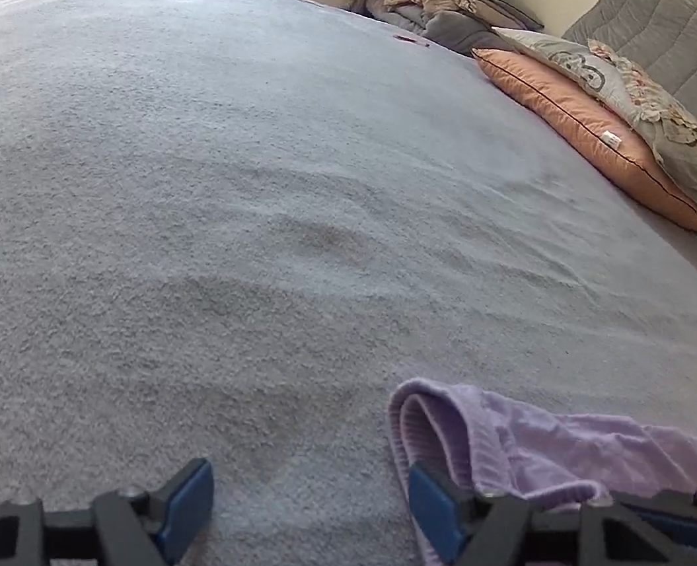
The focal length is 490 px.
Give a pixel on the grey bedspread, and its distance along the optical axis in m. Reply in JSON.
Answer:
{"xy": [182, 205], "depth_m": 0.264}

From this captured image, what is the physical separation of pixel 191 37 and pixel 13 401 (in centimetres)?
56.0

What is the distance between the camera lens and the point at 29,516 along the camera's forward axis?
2.90 inches

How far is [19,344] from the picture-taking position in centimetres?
15.9

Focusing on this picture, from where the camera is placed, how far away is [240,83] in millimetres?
461

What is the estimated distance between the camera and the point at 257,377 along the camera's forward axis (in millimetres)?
194

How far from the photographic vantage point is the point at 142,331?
0.617ft

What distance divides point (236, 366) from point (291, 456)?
44 mm

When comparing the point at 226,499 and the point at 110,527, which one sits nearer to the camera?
the point at 110,527

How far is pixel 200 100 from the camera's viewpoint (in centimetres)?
39.4

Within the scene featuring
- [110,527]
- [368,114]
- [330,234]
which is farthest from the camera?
[368,114]

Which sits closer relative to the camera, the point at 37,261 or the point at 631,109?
the point at 37,261

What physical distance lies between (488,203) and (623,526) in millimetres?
398

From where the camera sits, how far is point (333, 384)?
0.680 ft

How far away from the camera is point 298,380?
0.202 meters

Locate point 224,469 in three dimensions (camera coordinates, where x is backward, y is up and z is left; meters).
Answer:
(-0.158, -0.064, 0.043)

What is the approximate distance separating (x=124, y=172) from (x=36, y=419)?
0.176 meters

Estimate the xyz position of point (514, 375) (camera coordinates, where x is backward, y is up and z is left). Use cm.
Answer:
(-26.5, -5.0, -9.4)
